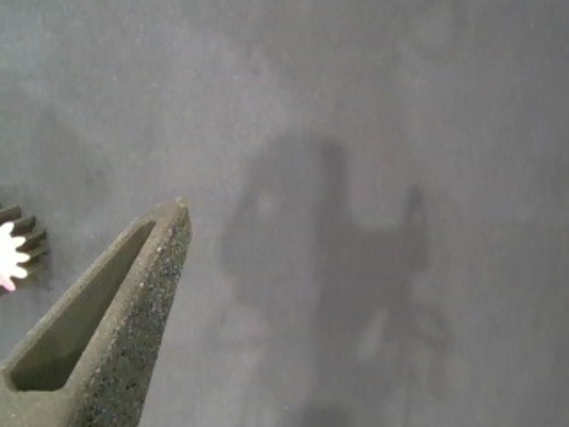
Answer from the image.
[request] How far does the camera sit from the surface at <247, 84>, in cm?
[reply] Roughly 35.1cm
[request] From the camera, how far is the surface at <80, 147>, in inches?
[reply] Roughly 14.0in
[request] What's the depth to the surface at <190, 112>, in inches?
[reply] Roughly 13.9in
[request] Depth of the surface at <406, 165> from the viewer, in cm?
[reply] Roughly 35.9cm
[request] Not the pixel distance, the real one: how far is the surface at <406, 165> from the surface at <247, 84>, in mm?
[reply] Roughly 109mm
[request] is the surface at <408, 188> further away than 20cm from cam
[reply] Yes
